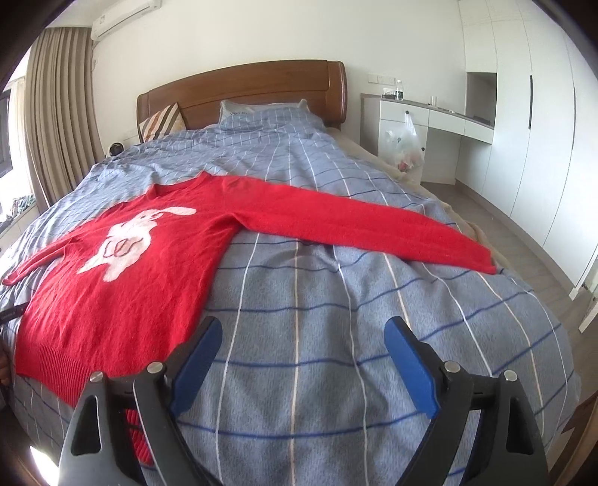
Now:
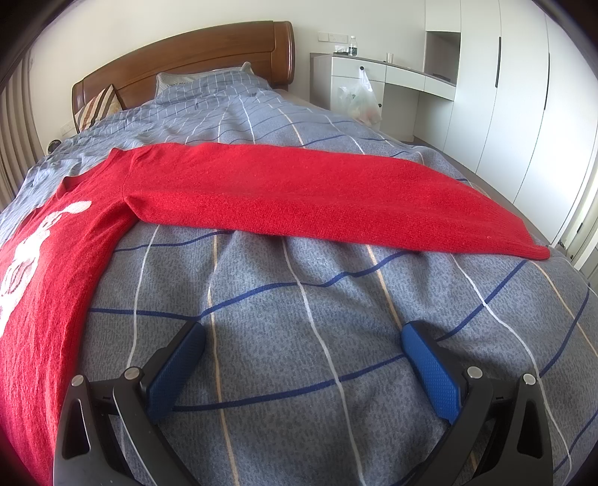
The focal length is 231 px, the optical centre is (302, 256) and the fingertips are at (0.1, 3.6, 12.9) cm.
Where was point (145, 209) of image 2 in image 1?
[251, 223]
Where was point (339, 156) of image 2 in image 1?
[371, 205]
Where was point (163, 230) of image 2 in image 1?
[262, 236]
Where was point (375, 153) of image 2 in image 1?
[394, 204]
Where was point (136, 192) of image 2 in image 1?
[239, 211]
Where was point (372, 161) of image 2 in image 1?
[389, 210]
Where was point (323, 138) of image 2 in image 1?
[362, 191]
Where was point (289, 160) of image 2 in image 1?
[341, 206]
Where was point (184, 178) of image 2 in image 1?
[273, 207]
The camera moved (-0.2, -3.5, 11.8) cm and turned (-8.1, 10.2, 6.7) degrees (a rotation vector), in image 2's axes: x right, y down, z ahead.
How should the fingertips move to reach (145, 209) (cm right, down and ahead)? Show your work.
Match in image 1: (251, 223)
Lens distortion: too large to triangulate
Depth ≈ 14.6 cm
Right of the camera ≈ -12.1 cm
Down from the camera ≈ -3.6 cm
From the fingertips = (right, down, depth) - fingertips = (-12.1, -3.6, 14.6) - (0.1, 3.6, 12.9) = (-12.2, -7.2, 1.7) cm
Would closing now pinch that exact spot? no
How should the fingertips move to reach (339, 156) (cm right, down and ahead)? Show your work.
Match in image 1: (371, 205)
Lens distortion: too large to triangulate
Depth ≈ 17.2 cm
Right of the camera ≈ 3.0 cm
Down from the camera ≈ -8.1 cm
From the fingertips = (right, down, depth) - fingertips = (3.0, -8.1, 17.2) - (0.1, 3.6, 12.9) = (2.9, -11.7, 4.3) cm
Would closing now pinch that exact spot? no
